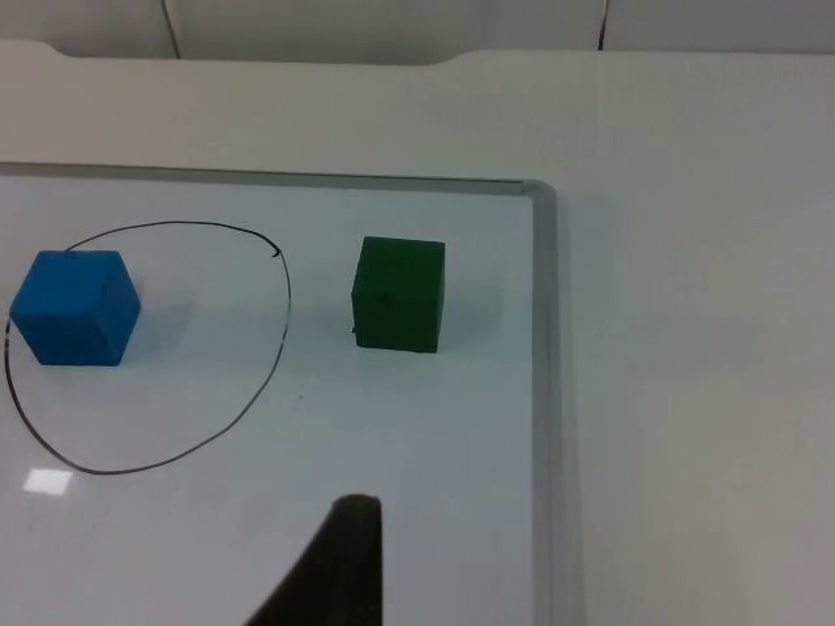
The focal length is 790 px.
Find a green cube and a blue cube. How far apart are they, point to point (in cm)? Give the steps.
Green cube: pixel (398, 291), depth ≈ 44.9 cm
Blue cube: pixel (75, 307), depth ≈ 45.0 cm
Difference in the image plane ≈ 18.2 cm
Depth difference = 45.0 - 44.9 = 0.1 cm
Straight-line distance = √(difference in the image plane² + depth difference²) = √(18.2² + 0.1²) = 18.2 cm
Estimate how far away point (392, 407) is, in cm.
46.0
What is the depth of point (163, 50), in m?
0.775
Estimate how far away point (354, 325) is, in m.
0.473
